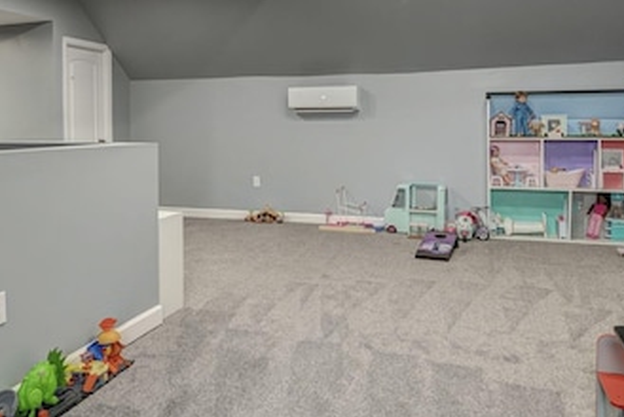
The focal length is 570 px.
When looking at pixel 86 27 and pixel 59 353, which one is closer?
pixel 59 353

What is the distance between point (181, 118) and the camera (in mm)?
6357

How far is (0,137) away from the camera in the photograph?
5.38 metres

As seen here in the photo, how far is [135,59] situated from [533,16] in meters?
4.02

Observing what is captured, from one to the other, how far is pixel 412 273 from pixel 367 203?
6.06 feet

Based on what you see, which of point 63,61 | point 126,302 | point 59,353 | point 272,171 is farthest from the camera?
point 272,171

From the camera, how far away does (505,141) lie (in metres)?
5.36

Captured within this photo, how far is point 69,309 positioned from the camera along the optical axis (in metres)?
2.42

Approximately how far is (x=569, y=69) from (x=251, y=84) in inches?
123

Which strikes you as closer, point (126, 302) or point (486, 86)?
point (126, 302)

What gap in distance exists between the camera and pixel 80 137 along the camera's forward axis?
221 inches

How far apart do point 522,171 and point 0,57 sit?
5.05 meters

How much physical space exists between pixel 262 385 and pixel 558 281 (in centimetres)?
240

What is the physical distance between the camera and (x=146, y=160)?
2877 mm

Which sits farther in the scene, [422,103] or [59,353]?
[422,103]

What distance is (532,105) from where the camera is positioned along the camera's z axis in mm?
5313

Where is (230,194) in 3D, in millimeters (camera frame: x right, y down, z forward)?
(-919, -179, 6330)

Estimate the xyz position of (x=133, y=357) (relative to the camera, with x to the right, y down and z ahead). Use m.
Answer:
(-0.82, 0.67, 2.66)

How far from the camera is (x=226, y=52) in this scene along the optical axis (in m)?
5.69

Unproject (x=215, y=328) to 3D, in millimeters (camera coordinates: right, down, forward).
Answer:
(-506, 609, 3007)

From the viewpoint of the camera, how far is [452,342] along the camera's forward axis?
2898mm

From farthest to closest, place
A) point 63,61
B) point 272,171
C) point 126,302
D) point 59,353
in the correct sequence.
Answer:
point 272,171
point 63,61
point 126,302
point 59,353

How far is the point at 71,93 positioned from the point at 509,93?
419 cm
